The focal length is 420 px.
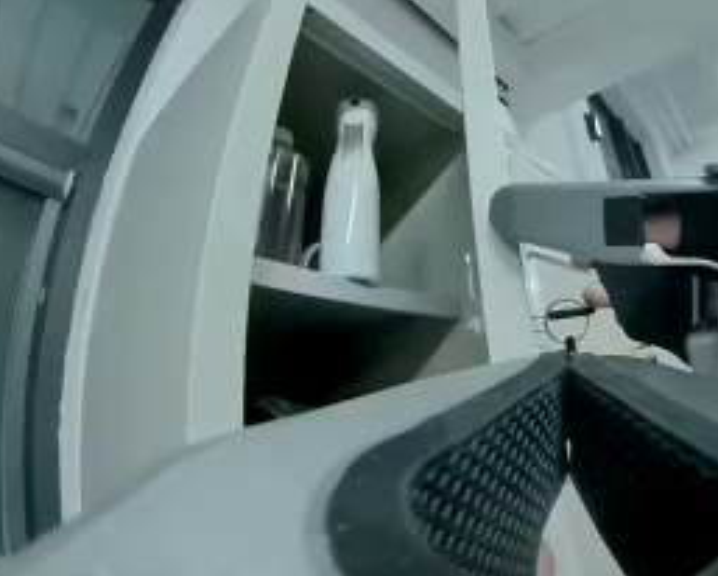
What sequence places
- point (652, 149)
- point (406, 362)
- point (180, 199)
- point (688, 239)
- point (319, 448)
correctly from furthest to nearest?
point (652, 149)
point (406, 362)
point (180, 199)
point (688, 239)
point (319, 448)

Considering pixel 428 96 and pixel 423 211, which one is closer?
pixel 428 96

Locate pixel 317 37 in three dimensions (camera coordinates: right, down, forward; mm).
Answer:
(-54, -222, 368)

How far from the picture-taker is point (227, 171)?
275 millimetres

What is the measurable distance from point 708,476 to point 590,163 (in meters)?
2.527

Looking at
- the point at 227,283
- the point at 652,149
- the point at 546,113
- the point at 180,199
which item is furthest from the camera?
the point at 652,149

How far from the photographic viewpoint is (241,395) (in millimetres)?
256

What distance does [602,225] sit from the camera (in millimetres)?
146

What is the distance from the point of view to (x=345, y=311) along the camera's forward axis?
42.5 cm

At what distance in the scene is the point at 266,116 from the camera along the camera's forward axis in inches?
11.76

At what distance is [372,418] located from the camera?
3.72 inches

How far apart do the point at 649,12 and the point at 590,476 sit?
68.52 inches

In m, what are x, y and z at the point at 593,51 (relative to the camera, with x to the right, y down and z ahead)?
(0.830, -0.876, 1.243)

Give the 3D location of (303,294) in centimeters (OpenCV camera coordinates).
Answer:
(-4.4, 0.6, 36.6)

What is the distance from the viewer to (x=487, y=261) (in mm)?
196

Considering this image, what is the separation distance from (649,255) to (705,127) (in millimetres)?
6177

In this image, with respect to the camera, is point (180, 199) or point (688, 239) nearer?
point (688, 239)

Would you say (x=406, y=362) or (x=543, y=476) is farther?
(x=406, y=362)

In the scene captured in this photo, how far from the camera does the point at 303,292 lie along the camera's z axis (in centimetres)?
36.2

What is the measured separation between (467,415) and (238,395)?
0.190 metres

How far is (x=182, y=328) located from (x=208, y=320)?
0.017m

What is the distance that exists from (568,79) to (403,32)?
705 millimetres

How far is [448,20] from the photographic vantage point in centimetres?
125.4
